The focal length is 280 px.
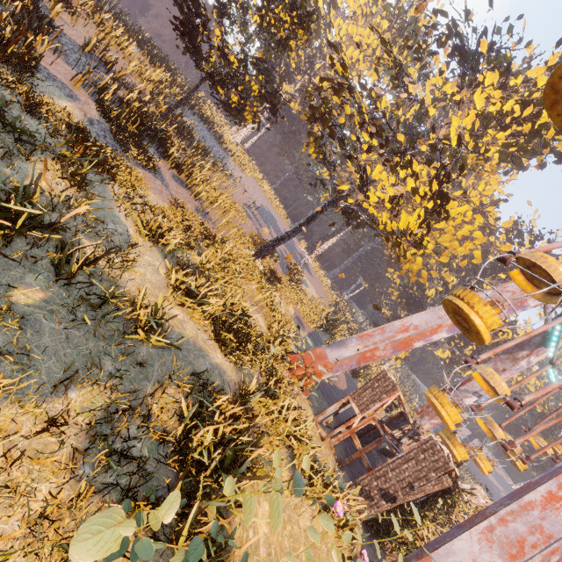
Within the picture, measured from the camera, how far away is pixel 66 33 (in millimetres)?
14703

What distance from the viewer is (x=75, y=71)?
13.5 m

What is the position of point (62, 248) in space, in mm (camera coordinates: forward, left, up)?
(6172, 4793, 723)

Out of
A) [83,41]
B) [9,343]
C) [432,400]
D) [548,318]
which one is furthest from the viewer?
[83,41]

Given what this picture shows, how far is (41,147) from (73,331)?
5.92 m

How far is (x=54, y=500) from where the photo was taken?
3.41m

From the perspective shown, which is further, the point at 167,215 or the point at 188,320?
the point at 167,215

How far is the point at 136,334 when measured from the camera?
6660 millimetres

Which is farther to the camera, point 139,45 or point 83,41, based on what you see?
point 139,45

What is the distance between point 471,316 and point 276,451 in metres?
6.11

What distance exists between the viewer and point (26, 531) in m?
3.31

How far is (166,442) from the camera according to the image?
550 centimetres

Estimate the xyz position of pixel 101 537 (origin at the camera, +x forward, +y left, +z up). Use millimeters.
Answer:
(2443, 1561, -2233)

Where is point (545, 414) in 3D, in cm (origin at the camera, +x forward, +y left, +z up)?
(4159, -3919, -1969)

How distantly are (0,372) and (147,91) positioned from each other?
80.0 feet

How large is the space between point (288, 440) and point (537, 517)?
7.44 m

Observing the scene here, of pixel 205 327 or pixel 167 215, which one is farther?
pixel 167 215

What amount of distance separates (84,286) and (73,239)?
1.12 m

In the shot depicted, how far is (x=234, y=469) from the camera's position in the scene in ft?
19.4

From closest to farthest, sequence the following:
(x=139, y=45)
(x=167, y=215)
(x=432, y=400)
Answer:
(x=432, y=400), (x=167, y=215), (x=139, y=45)

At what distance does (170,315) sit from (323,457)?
6.70 m

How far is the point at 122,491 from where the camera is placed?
13.3ft

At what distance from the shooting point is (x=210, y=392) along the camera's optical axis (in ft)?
24.0
